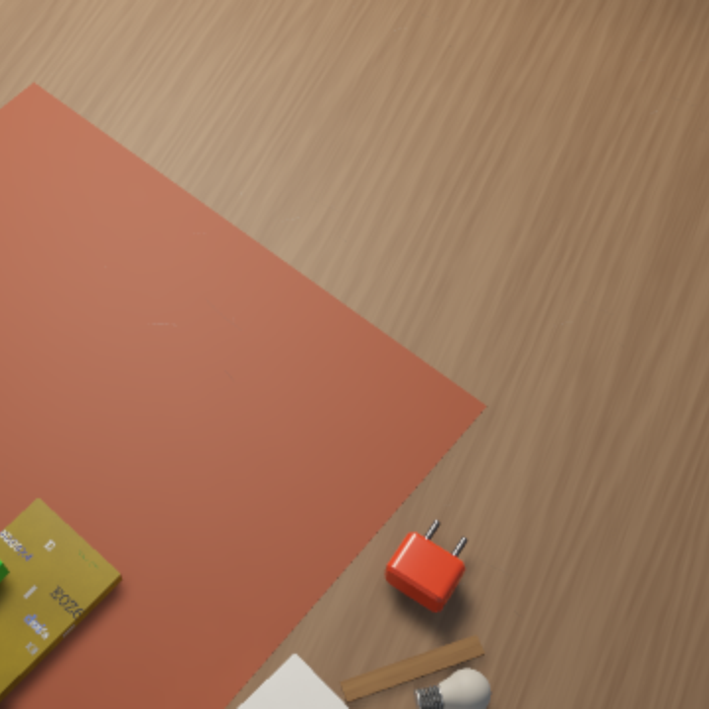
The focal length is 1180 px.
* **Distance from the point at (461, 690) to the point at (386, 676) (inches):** 2
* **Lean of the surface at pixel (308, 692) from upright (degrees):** 90
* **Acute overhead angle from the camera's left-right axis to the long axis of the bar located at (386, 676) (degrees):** 21
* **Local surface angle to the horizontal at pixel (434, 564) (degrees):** 0
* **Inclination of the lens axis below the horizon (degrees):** 61
